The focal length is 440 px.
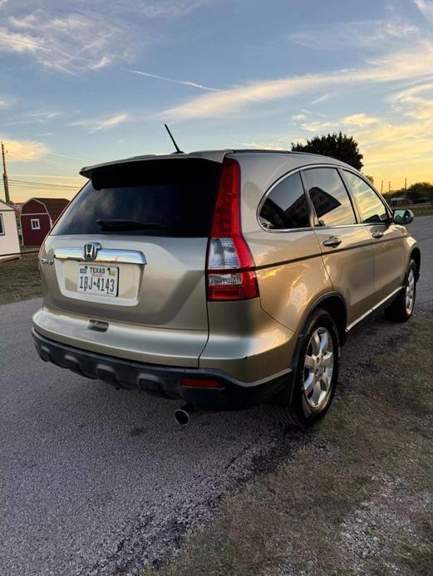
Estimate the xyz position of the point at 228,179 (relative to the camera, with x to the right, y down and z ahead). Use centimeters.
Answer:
(7, -58, 238)

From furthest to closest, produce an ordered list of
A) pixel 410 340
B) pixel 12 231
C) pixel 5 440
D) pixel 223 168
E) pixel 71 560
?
pixel 12 231 → pixel 410 340 → pixel 5 440 → pixel 223 168 → pixel 71 560

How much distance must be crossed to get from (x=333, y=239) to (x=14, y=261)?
2214cm

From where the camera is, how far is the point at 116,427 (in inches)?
122

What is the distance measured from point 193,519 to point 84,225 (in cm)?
184

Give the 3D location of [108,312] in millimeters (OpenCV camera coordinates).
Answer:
(-636, 144, 2598)

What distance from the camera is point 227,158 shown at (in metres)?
2.44

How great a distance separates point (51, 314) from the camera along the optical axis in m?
3.04

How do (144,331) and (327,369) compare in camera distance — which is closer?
(144,331)

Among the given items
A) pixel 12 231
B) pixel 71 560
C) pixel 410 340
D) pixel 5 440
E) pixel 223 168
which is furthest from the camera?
pixel 12 231

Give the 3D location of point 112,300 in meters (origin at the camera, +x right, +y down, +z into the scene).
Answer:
(-0.60, 0.07, 2.56)

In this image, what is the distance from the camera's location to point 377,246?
4.08m

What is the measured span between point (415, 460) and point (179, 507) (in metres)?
1.40

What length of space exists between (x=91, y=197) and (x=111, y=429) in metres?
1.61

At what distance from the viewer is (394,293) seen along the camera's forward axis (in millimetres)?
4758

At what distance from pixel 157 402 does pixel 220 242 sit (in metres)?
1.70

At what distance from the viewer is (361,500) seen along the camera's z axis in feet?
7.47

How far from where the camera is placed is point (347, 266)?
3365 millimetres

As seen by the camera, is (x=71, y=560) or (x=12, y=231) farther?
(x=12, y=231)

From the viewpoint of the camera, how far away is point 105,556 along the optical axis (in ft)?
6.45

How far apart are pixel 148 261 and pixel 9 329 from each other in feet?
13.9

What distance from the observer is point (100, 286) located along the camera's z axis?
262 centimetres

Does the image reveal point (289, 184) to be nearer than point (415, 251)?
Yes
